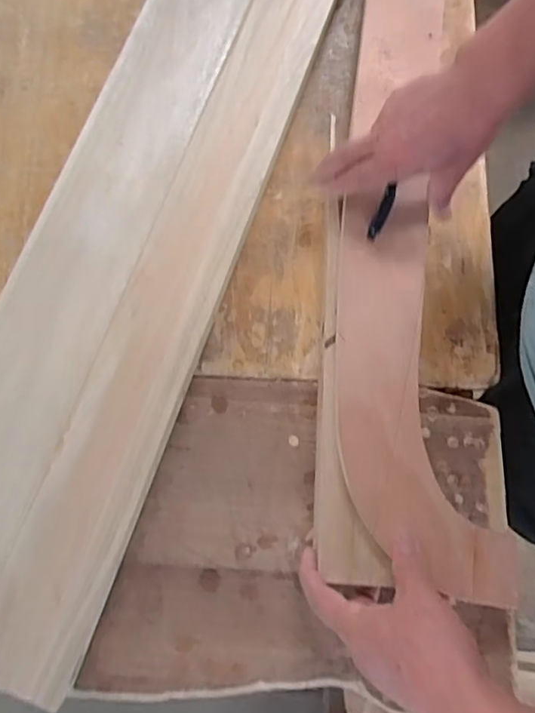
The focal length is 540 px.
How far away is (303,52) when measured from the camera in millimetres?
522

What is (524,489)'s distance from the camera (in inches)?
22.70

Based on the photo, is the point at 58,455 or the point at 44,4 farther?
the point at 44,4

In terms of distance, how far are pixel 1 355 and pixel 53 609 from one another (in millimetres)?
210

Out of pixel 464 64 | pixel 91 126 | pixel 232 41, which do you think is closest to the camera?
pixel 464 64

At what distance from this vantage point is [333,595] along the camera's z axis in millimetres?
456

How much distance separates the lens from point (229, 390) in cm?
53.3

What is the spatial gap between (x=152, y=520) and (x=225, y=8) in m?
0.523

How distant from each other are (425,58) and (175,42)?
259 mm

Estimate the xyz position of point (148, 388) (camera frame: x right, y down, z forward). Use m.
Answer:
(-0.108, 0.026, 0.488)

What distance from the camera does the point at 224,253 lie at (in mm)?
497

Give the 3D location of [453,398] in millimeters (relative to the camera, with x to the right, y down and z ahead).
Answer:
(178, 36, 539)

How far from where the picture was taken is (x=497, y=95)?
382 mm

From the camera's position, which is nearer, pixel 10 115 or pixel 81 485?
pixel 81 485

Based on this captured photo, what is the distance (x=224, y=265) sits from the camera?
49.7 cm

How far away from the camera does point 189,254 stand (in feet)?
1.620

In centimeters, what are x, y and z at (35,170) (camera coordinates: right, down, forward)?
(-25.4, -20.2, 54.7)

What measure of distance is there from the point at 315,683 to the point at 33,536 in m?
0.270

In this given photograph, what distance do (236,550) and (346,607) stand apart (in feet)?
0.385

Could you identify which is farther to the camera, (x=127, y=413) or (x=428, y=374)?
(x=428, y=374)

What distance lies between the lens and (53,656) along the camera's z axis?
0.468 meters

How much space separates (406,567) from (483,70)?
38.1 centimetres

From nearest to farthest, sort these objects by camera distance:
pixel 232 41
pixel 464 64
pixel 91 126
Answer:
1. pixel 464 64
2. pixel 91 126
3. pixel 232 41
